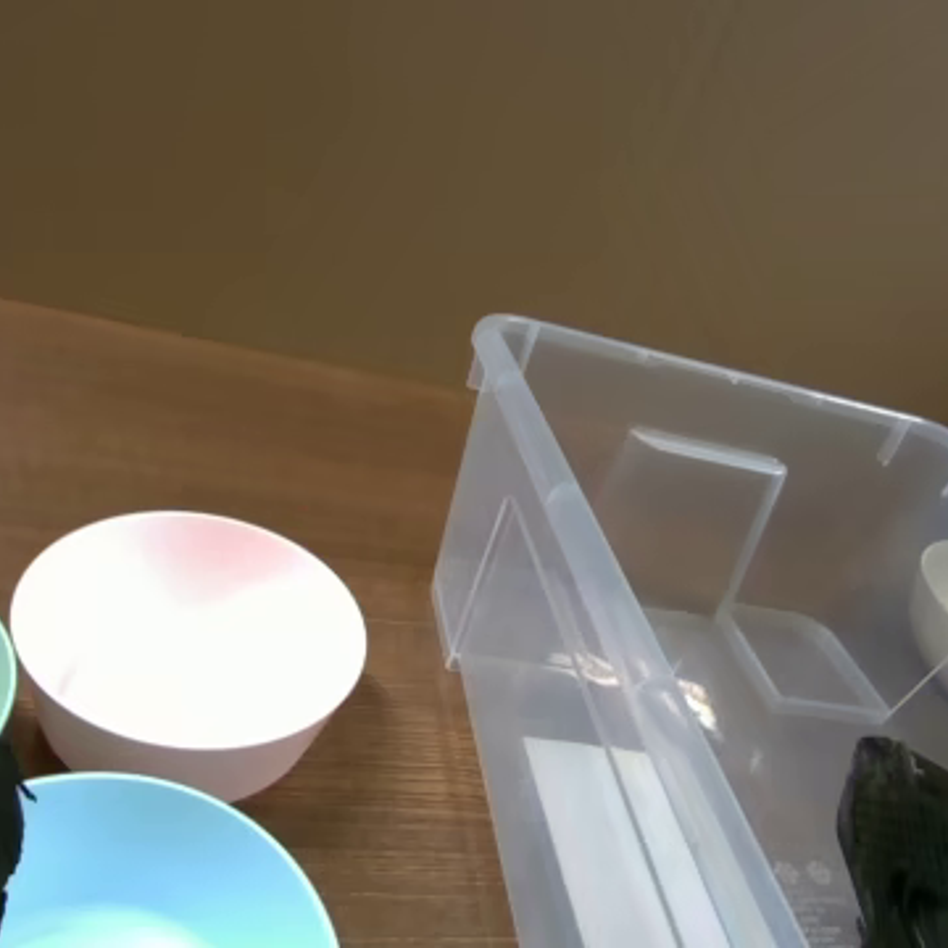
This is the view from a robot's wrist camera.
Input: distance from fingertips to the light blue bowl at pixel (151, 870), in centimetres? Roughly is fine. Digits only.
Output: 18
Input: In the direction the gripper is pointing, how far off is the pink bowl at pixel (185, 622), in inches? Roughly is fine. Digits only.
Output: 8
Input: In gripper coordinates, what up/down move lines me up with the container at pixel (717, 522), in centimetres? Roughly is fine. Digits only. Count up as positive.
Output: -15
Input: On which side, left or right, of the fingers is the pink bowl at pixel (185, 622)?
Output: left
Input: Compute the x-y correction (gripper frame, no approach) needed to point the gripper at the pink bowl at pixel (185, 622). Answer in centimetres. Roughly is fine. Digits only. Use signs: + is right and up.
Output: [-10, -13]
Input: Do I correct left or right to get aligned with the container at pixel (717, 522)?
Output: right
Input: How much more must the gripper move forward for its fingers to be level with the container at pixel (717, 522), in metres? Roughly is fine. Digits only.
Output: 0.32
